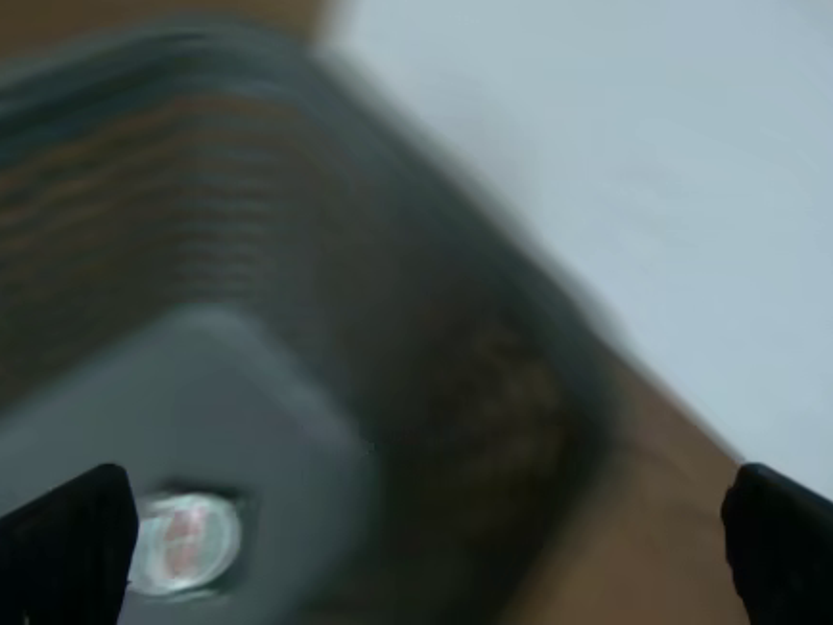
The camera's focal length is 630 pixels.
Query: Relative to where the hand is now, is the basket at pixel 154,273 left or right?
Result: left
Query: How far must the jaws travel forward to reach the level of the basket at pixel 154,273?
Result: 0.324 m
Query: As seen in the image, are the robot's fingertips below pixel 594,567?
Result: no
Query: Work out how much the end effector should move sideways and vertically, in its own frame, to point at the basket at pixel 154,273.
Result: left 0.191 m, then down 0.115 m
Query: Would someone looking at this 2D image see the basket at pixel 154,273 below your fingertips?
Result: no
